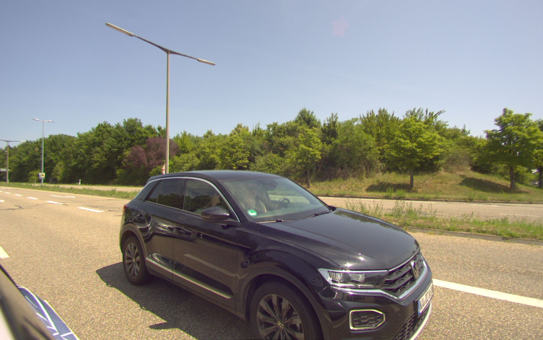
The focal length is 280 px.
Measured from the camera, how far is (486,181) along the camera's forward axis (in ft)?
88.9

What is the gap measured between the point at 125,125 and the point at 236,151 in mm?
34457

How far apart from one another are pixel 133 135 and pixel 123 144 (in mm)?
2688

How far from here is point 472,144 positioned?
1297 inches

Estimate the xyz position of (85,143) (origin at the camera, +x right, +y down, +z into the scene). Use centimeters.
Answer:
(-4169, -577, 6472)

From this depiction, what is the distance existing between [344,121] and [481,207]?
19.0 metres

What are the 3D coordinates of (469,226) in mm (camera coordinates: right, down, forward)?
(4871, 1348, 6802)

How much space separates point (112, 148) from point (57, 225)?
5204 cm

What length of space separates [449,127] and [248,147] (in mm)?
26501

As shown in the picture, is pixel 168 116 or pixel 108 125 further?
pixel 108 125

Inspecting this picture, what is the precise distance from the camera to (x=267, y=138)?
126ft

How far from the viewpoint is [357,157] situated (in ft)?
100

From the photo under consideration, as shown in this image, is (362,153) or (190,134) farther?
(190,134)

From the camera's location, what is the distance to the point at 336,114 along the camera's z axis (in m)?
31.5

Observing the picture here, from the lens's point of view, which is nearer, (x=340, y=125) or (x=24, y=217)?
(x=24, y=217)

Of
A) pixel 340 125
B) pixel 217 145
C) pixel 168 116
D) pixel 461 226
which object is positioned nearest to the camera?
pixel 461 226

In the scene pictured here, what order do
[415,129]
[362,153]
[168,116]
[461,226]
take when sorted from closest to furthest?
[461,226] < [168,116] < [415,129] < [362,153]

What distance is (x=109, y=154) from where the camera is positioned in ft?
179

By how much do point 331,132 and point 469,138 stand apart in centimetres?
1582

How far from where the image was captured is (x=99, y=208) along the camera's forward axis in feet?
43.7

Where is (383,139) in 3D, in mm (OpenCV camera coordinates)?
(12021, -2951, 29300)

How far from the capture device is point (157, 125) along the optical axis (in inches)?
2032

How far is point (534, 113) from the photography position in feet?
77.2
